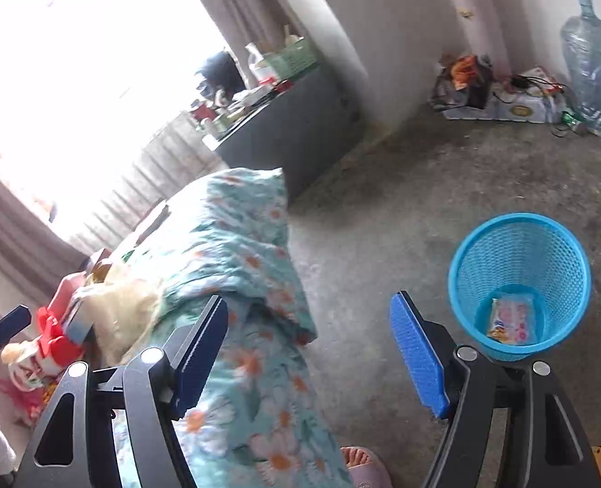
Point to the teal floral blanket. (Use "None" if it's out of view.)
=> (241,292)
